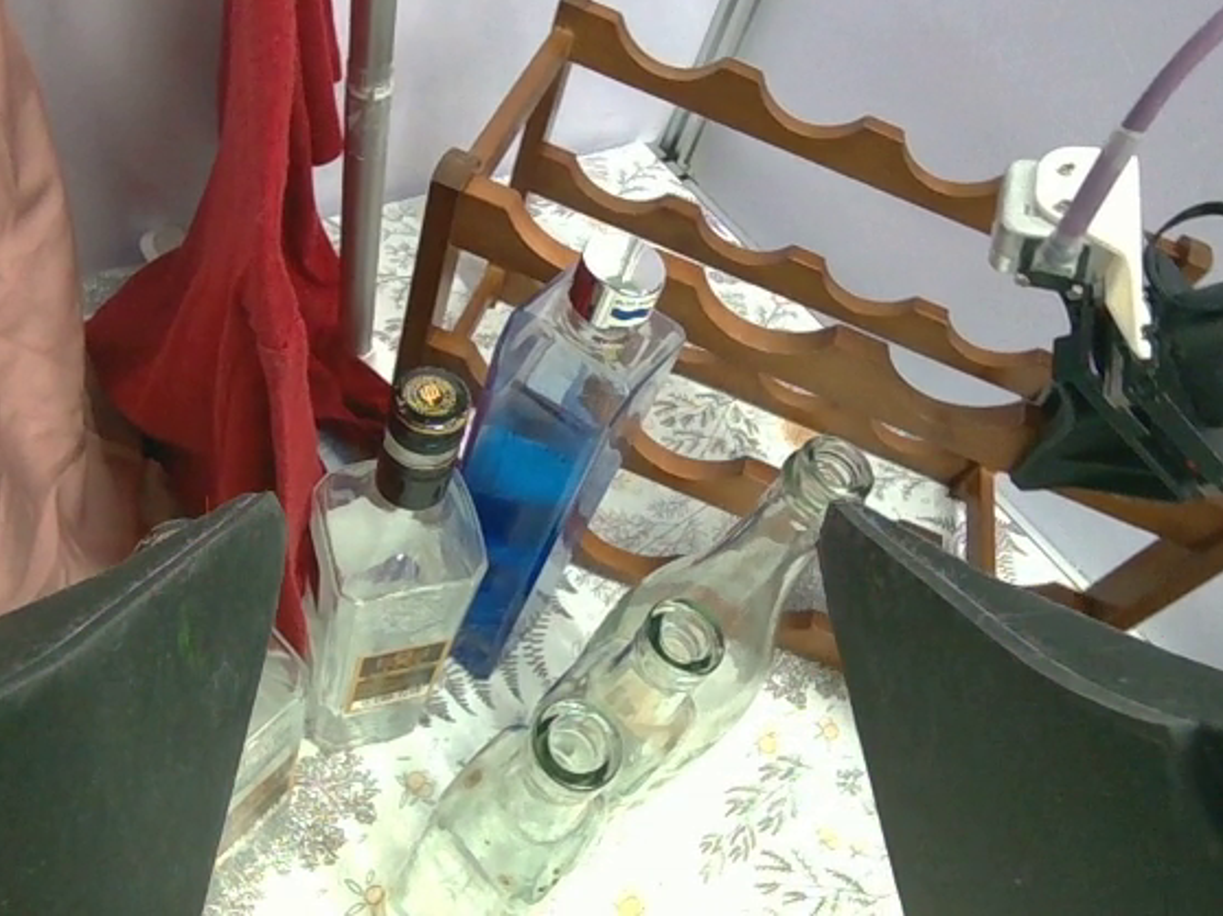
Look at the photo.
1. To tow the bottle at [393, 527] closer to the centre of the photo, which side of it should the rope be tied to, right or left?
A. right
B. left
A
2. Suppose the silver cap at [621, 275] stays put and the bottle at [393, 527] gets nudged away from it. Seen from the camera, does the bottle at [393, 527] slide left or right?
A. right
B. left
B
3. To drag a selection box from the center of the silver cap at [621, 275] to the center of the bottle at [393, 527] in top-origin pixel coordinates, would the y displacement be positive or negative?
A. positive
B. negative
A
